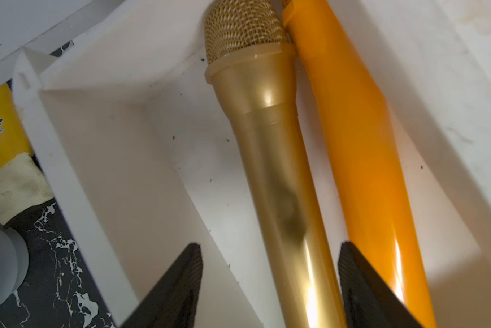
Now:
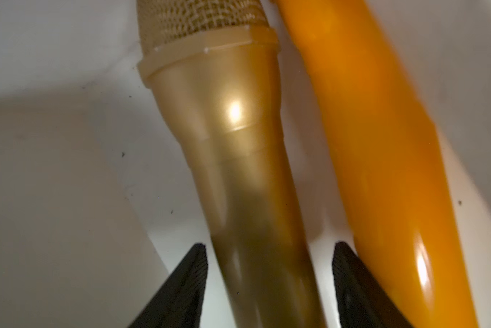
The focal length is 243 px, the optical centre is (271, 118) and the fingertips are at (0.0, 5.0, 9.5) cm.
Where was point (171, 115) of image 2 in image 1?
[224, 98]
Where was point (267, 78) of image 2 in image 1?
[288, 75]
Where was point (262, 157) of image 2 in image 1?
[284, 126]
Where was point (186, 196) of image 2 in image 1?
[221, 168]
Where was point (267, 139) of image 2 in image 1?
[287, 115]
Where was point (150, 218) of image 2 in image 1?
[192, 185]
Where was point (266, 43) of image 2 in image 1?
[289, 53]
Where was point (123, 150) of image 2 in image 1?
[173, 134]
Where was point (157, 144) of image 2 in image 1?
[199, 129]
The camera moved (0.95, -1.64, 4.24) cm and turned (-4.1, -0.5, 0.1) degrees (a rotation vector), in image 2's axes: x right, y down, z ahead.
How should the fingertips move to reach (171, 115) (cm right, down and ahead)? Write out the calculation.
Match in image 1: (224, 98)
Lens distortion: small
Corrected for the turn = (224, 98) rotated by (4.1, 0.5, -0.1) degrees = (226, 80)
Parallax in x = 226 - 171 = 55 px
Pixels from centre = 226 - 271 = -45 px
Depth = (focal length × move right - pixels from centre × move ahead) / parallax = (243 × 0.95 - (-45) × 4.24) / 55 = (230.85 - (-190.8)) / 55 = 421.65 / 55 = 7.7 cm
Right of the camera = (x - centre x) × depth / focal length = (171 - 271) × 7.7 / 243 = -3.2 cm
Down from the camera = (y - centre y) × depth / focal length = (115 - 118) × 7.7 / 243 = -0.1 cm
Offset = (right, down, depth) - fingertips = (-3.2, -0.1, 7.7) - (0.0, 5.0, 9.5) = (-3.2, -5.1, -1.8) cm
Between the fingers? no
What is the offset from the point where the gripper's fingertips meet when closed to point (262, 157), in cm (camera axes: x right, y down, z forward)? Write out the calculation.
Match in image 1: (284, 126)
Lens distortion: small
Corrected for the turn = (284, 126) rotated by (4.1, 0.5, -0.1) degrees = (286, 109)
Parallax in y = 109 - 157 = -48 px
Pixels from centre = 109 - 118 = -9 px
Depth = (focal length × move down - pixels from centre × move ahead) / parallax = (243 × (-1.64) - (-9) × 4.24) / (-48) = (-398.52 - (-38.16)) / (-48) = -360.36 / (-48) = 7.5 cm
Right of the camera = (x - centre x) × depth / focal length = (262 - 271) × 7.5 / 243 = -0.3 cm
Down from the camera = (y - centre y) × depth / focal length = (157 - 118) × 7.5 / 243 = 1.2 cm
Offset = (right, down, depth) - fingertips = (-0.3, 1.2, 7.5) - (0.0, 5.0, 9.5) = (-0.3, -3.8, -2.0) cm
Between the fingers? no
